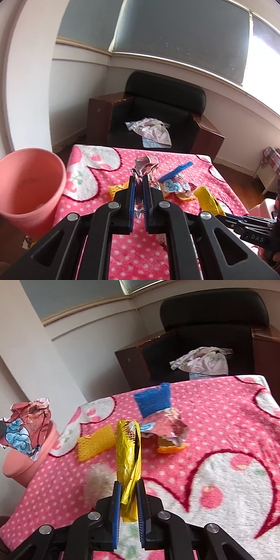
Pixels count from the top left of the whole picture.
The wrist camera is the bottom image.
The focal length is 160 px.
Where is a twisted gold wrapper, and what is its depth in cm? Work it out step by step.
Location: (128, 449)
Edges: (116, 471), (140, 470)
Apparent size = sqrt((140 - 116)**2 + (471 - 470)**2) = 24 px
Real size ~ 1.9 cm
Depth = focal length * real size / apparent size = 160 * 1.9 / 24 = 12.7 cm
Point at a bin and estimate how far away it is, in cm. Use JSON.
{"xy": [28, 466], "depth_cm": 32.5}
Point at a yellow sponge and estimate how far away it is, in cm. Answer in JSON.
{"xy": [95, 443], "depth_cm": 30.2}
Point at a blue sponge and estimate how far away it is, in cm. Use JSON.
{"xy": [153, 400], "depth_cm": 23.3}
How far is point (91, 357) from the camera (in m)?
1.088
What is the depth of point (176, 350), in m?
0.920
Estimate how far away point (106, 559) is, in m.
0.148
